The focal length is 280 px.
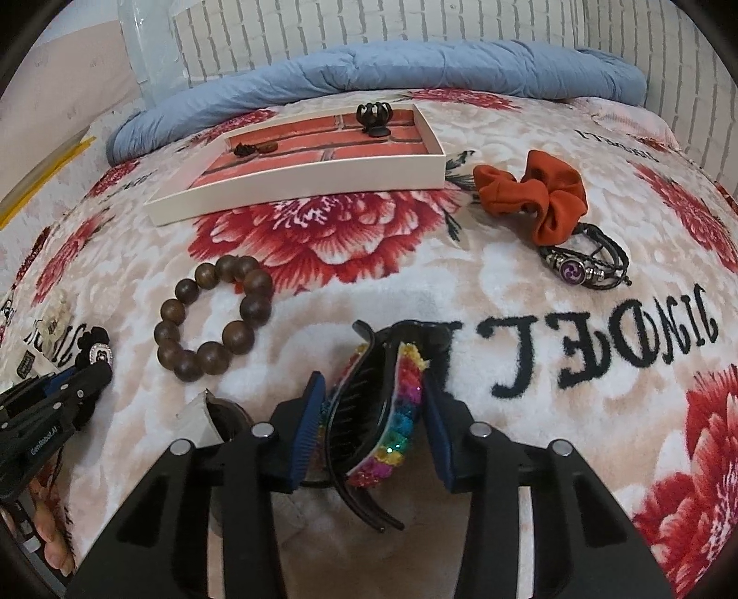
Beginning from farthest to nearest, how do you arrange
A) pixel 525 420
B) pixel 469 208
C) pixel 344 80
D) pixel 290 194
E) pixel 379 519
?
pixel 344 80, pixel 290 194, pixel 469 208, pixel 525 420, pixel 379 519

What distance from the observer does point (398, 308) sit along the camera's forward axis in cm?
16.0

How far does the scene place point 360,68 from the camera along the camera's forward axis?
0.569m

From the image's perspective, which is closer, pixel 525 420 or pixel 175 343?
pixel 525 420

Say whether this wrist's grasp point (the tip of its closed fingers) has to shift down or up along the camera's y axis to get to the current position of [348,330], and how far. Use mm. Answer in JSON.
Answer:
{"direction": "up", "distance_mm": 21}

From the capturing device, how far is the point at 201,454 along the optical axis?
0.063m

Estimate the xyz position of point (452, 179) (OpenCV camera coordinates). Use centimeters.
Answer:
(8.0, -12.0, 25.2)

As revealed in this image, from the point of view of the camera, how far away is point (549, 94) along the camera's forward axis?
53.2 cm

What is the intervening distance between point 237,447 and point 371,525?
0.058 meters

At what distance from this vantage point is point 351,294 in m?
0.169

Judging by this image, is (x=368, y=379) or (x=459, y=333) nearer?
(x=368, y=379)

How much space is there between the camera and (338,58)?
572 millimetres

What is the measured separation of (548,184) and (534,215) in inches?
1.81

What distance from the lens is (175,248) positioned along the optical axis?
22.9 centimetres

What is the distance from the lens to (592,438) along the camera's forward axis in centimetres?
9.1

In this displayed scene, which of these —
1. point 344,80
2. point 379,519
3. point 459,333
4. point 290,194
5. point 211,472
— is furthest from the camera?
point 344,80

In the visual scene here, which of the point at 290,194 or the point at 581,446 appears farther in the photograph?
the point at 290,194

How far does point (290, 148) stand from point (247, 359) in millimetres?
320

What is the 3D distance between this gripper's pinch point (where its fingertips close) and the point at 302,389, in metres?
0.035

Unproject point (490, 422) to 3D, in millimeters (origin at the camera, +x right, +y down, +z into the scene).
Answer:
(53, 53, 109)

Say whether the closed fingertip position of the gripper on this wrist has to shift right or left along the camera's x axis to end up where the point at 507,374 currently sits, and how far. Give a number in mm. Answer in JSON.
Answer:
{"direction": "right", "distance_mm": 65}

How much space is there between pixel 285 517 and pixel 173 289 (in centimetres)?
19.2

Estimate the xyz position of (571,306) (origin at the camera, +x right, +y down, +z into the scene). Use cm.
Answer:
(12.5, 0.2, 14.5)

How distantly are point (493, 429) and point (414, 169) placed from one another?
0.211 m

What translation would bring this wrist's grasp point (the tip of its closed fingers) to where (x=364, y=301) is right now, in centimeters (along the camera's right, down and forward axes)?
(-0.4, -3.7, 3.6)

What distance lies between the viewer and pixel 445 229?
205 millimetres

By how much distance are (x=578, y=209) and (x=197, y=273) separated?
0.280m
